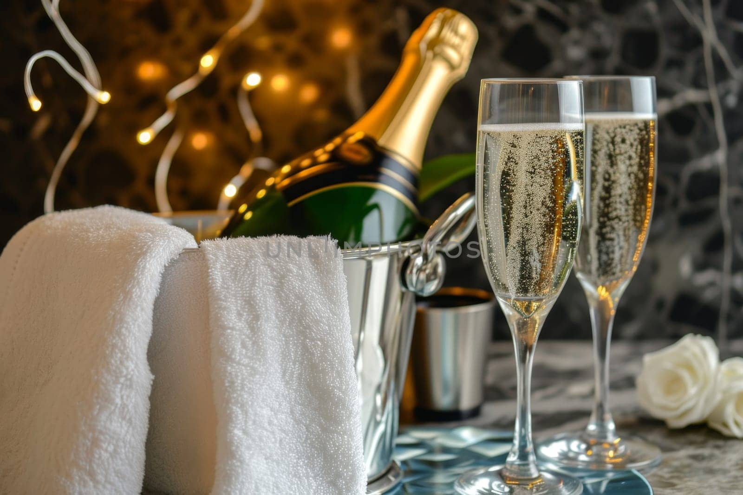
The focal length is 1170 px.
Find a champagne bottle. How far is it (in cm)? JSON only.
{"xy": [367, 153], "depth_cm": 67.3}
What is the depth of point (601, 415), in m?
0.686
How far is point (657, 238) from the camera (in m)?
0.907
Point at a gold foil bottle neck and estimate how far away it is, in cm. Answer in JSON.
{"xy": [420, 85], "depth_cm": 67.5}
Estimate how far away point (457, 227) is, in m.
0.639
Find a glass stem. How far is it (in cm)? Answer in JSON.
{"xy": [522, 427], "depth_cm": 61.0}
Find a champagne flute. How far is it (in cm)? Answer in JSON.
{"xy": [611, 253], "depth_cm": 66.3}
